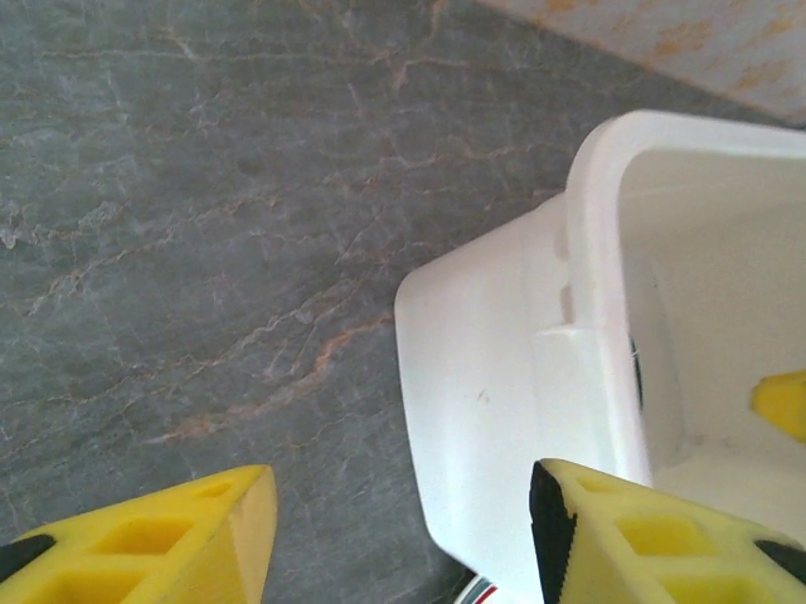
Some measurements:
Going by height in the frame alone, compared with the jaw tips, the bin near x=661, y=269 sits higher.
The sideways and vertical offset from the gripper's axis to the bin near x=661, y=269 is 9.2 inches right and 3.7 inches down.
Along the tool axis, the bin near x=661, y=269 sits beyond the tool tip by 13.7 inches.
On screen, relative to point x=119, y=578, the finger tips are higher.
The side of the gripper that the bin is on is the right.
